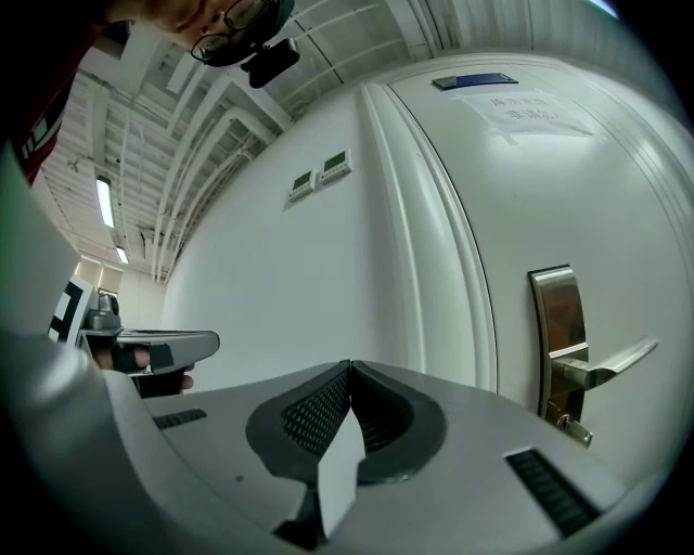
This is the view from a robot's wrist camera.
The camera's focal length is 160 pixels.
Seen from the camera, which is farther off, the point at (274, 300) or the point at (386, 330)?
The point at (274, 300).
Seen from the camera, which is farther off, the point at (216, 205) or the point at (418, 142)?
The point at (216, 205).
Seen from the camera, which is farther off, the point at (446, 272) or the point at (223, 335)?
The point at (223, 335).
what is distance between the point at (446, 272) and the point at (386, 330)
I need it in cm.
11.2 cm.
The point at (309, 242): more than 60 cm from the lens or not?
No.
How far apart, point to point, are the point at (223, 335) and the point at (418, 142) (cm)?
77.4 cm.
